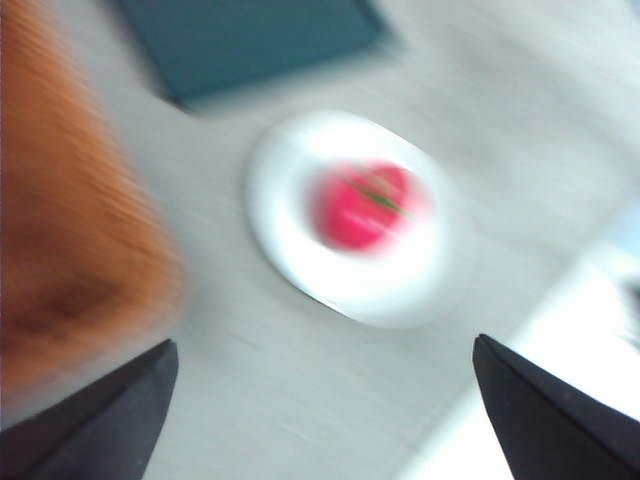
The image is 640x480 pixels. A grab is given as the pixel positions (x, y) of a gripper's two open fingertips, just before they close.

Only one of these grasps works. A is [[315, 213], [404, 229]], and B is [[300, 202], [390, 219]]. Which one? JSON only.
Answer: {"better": "A", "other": "finger_hits_object"}

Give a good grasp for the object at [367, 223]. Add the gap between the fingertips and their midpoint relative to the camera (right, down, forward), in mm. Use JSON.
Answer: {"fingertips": [[344, 165], [379, 258]], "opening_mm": 89, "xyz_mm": [29, -26, 392]}

